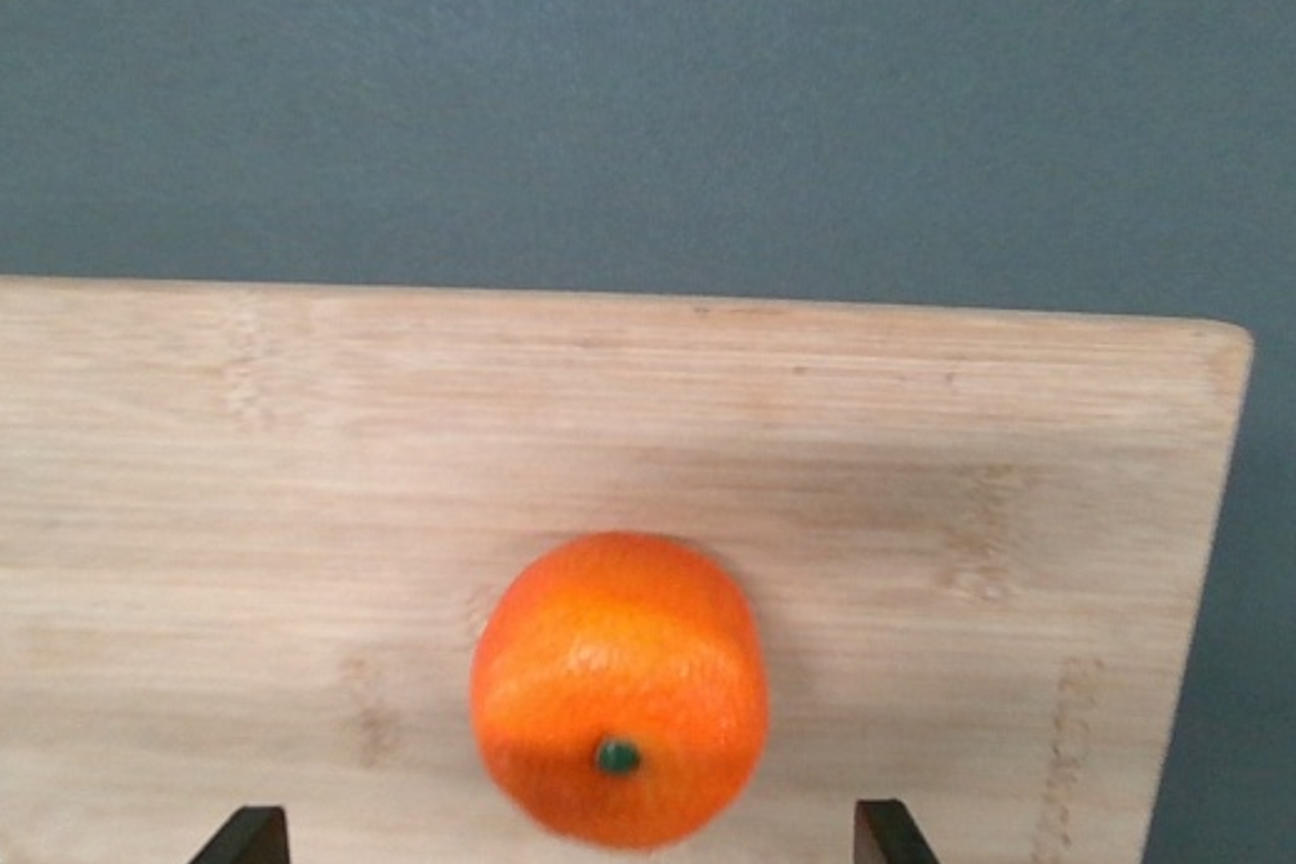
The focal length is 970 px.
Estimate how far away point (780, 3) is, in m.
0.218
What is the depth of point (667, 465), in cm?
23.7
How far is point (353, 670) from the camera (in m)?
0.258
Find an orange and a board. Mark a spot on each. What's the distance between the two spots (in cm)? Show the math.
Orange: at (620, 682), depth ~ 19.5 cm
Board: at (238, 515), depth ~ 24.7 cm
Gap across the image ~ 10.4 cm
Depth gap = 24.7 - 19.5 = 5.2 cm
Straight-line distance = sqrt(gap across the image**2 + depth gap**2) = sqrt(10.4**2 + 5.2**2) = 11.6 cm
